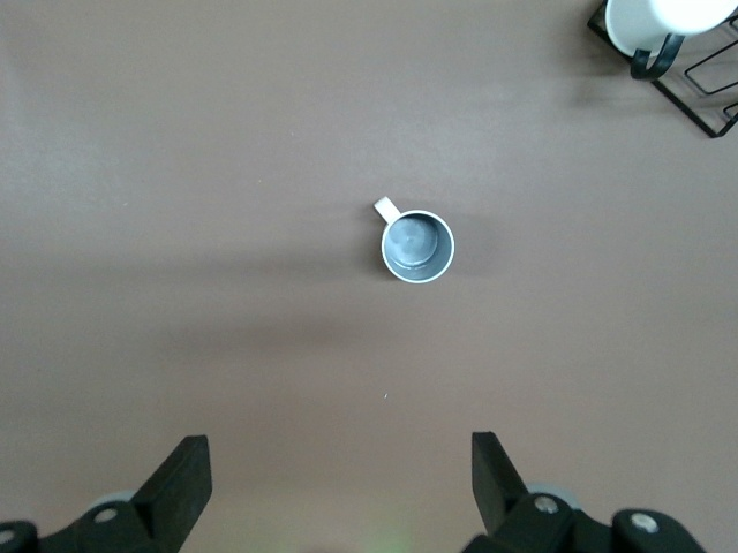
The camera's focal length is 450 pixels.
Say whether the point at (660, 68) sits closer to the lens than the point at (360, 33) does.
yes

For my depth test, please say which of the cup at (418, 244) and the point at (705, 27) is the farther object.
cup at (418, 244)

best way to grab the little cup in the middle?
Come straight down and pinch the rim gently with one finger inside and one outside, keeping clear of the handle.

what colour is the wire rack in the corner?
Black

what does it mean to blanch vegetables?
Boil briefly, then chill in ice water

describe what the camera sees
A top-down view of a small cup on a plain greyish-beige surface, with part of a larger white vessel and a metal rack at the top right and two dark gripper fingers at the bottom.

